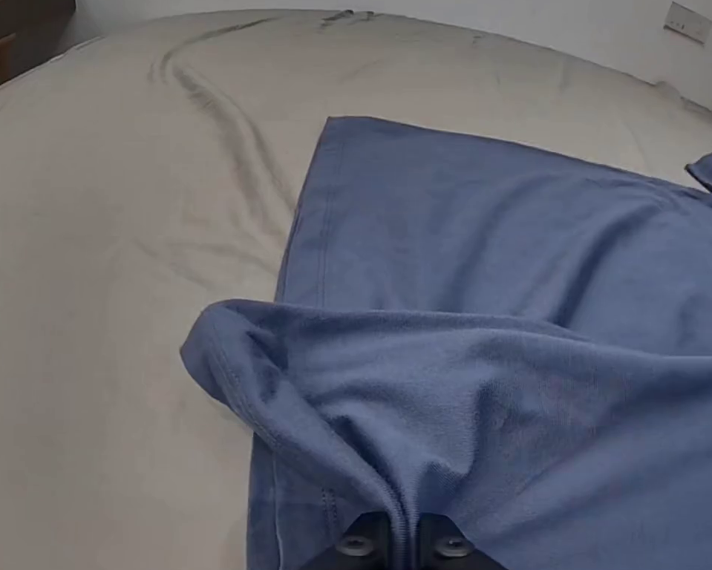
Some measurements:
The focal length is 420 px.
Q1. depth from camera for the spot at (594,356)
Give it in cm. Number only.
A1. 17

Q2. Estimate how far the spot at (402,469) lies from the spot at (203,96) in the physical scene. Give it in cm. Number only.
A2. 49

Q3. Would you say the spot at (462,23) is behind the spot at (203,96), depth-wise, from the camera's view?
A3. yes

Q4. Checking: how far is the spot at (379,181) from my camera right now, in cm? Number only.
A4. 31

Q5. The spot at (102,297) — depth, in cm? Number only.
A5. 21

